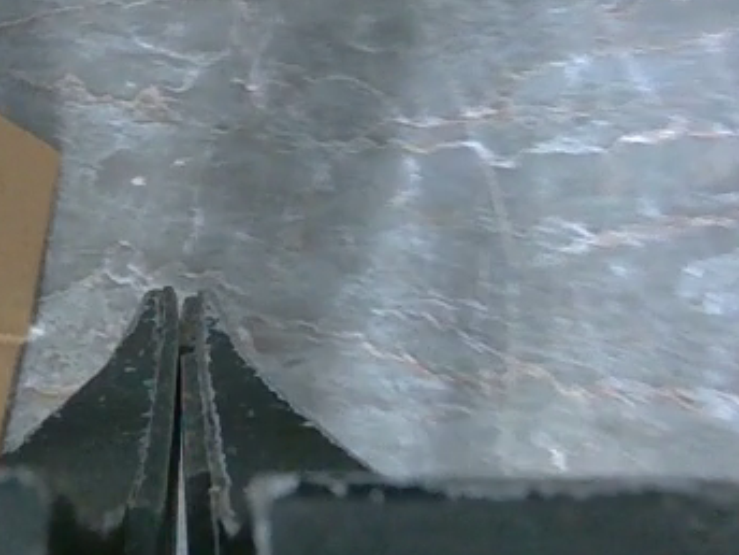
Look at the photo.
Q1. Between the surface at (428, 93) and the table at (617, 115), how far is it?
Options: 6.7 centimeters | 10.2 centimeters | 4.3 centimeters
A1. 4.3 centimeters

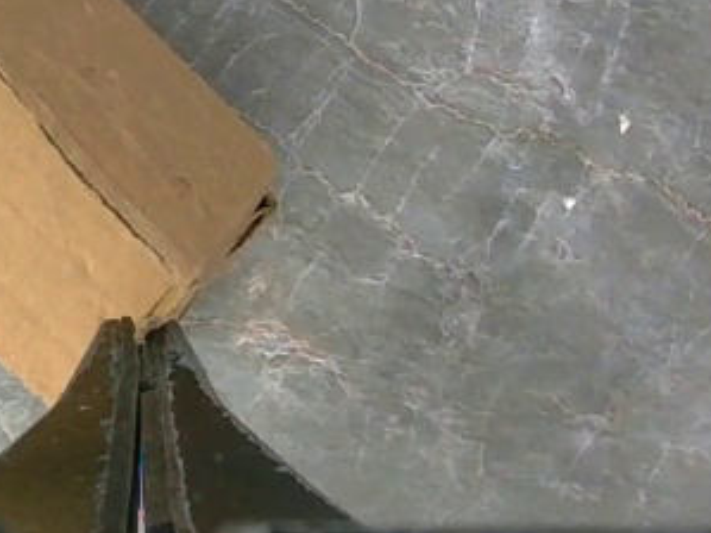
Q2. Between the surface at (374, 105) and the surface at (357, 246), how far is it?
Options: 21.1 centimeters | 3.6 centimeters | 11.7 centimeters | 6.5 centimeters
A2. 3.6 centimeters

